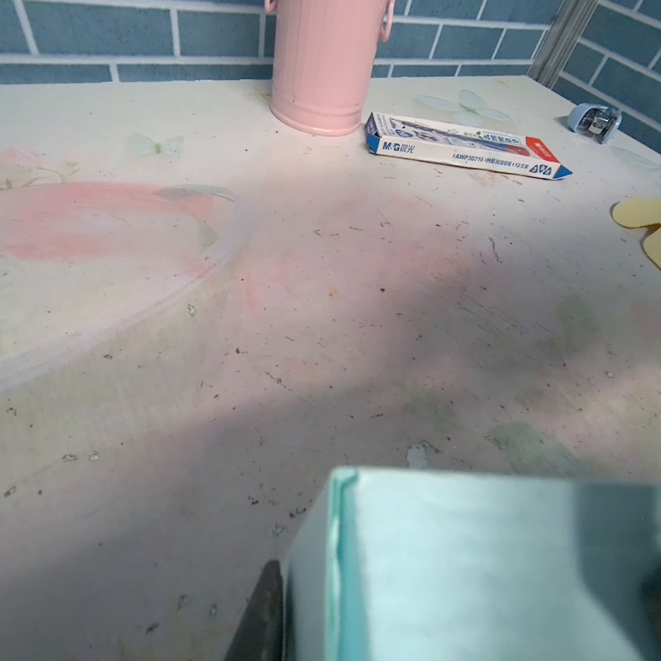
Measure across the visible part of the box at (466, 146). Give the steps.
Physical span ≈ 19.1 cm
Opposite edges: (366, 131), (557, 160)
Span in the image = √((557 - 366)² + (160 - 131)²) = 193 px
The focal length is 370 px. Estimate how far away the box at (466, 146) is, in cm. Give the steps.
Depth = focal length × physical span / span in the image = 370 × 19.1 / 193 = 36.6 cm
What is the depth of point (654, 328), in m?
0.26
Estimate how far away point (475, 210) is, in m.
0.32
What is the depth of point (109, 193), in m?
0.25
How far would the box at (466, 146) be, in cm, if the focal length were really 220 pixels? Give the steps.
Depth = focal length × physical span / span in the image = 220 × 19.1 / 193 = 21.8 cm
